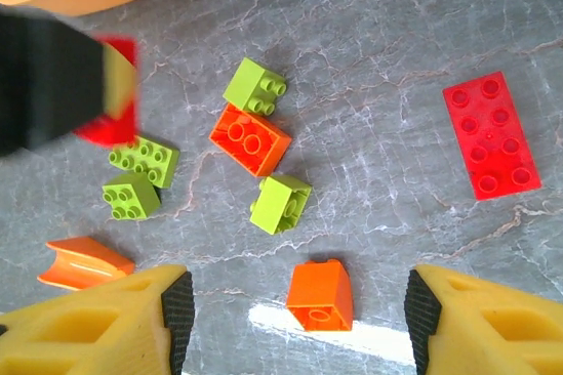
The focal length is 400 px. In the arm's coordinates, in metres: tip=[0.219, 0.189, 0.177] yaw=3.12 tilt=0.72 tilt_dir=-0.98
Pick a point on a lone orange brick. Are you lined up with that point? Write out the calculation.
Lone orange brick: pixel (321, 294)
Spot straight below the gripper: (422, 218)
Gap right in the image ≈ -0.055 m
Gap up in the image ≈ -0.043 m
Image right, in the arm's axes = (cos(yaw), sin(yaw)) = (cos(3.12), sin(3.12)) = (-1.000, 0.022)
Image up, in the arm's axes = (-sin(yaw), cos(yaw)) = (-0.022, -1.000)
Move = gap right × image right + gap up × image up = -0.055 × (-1.000, 0.022) + (-0.043) × (-0.022, -1.000) = (0.056, 0.042) m
Goal = tip + move = (0.219, 0.189) + (0.056, 0.042) = (0.275, 0.231) m
Length of the move = √(0.056² + 0.042²) = 0.070 m
Lined up (within 0.02 m)? 0.070 ≥ 0.02, so no
